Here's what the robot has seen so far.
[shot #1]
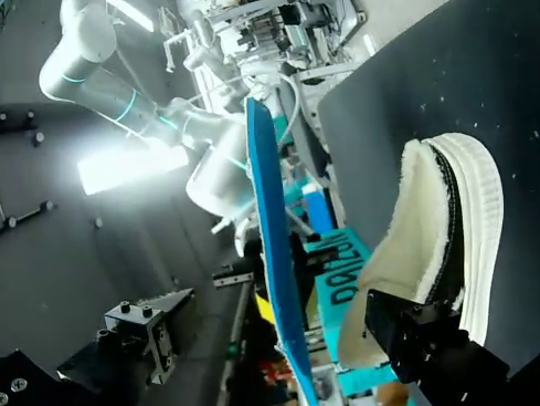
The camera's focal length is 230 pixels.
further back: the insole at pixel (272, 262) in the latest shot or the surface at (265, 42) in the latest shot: The surface at (265, 42) in the latest shot.
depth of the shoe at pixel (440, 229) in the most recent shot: 11.4 cm.
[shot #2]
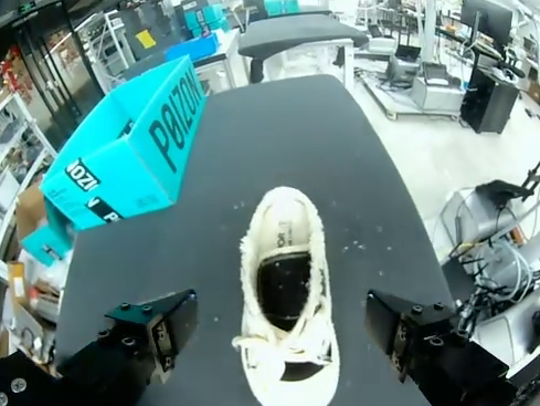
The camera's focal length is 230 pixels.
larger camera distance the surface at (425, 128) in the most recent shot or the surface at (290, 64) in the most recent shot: The surface at (290, 64) in the most recent shot.
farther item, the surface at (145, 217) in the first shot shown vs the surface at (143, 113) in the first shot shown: The surface at (145, 217) in the first shot shown.
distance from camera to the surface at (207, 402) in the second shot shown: 19.3 cm.
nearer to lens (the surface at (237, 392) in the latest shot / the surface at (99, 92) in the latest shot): The surface at (237, 392) in the latest shot.
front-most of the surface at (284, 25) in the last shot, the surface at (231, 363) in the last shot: The surface at (231, 363) in the last shot.
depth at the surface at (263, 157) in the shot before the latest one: 9.8 cm.
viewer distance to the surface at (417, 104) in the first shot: 17.2 cm.
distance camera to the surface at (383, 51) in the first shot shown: 19.0 cm.
